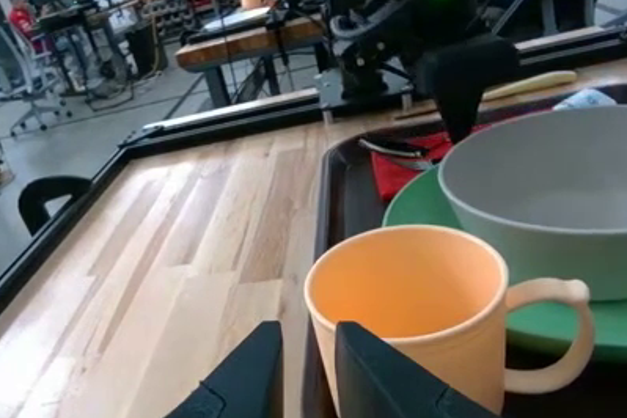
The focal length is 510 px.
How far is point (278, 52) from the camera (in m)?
1.682
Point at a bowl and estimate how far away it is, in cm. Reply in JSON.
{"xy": [605, 192], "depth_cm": 35.6}
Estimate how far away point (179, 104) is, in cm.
414.2
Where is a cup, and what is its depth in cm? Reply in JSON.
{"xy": [410, 280], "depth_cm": 25.4}
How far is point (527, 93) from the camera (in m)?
0.615
